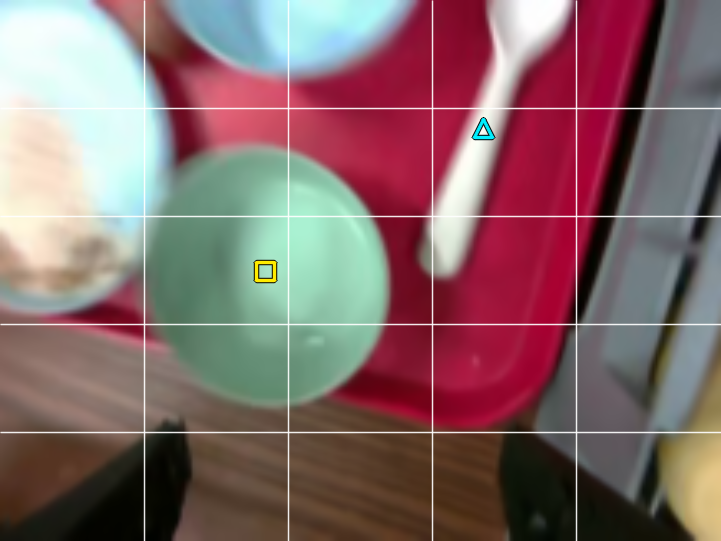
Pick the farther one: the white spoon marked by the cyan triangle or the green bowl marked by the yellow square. green bowl
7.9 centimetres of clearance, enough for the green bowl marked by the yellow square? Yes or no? No
